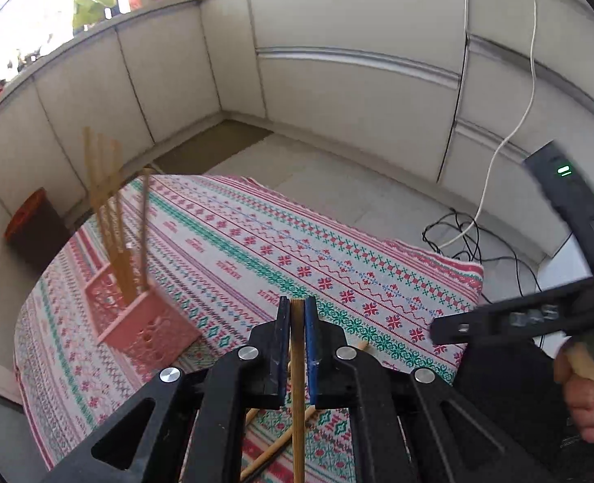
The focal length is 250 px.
Range to the spot at (513,261)?
(a) 75 millimetres
(b) 144 millimetres
(c) 534 millimetres
(d) 277 millimetres
=> c
Report the depth value at the spot at (333,283).
(a) 99 millimetres
(b) 165 millimetres
(c) 59 millimetres
(d) 275 millimetres
=> d
Of the spot at (285,438) and the spot at (314,59), which sits deeper in the scene?
(a) the spot at (285,438)
(b) the spot at (314,59)
=> b
How far does the camera sit from the spot at (395,60)?
(a) 735 millimetres
(b) 306 millimetres
(c) 474 millimetres
=> c
I need to know which of the spot at (241,374) and the spot at (359,71) is farther from the camera.
(a) the spot at (241,374)
(b) the spot at (359,71)
=> b
